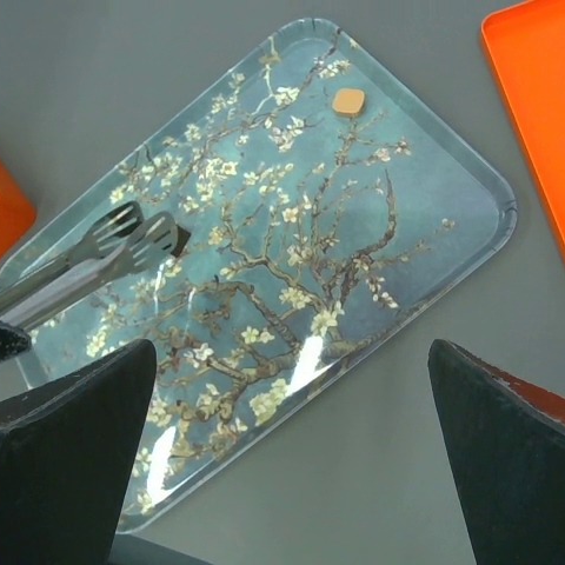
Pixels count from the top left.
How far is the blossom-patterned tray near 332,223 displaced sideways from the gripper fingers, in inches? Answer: 1.2 to the right
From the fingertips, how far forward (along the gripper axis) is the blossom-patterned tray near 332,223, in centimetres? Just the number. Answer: 22.5
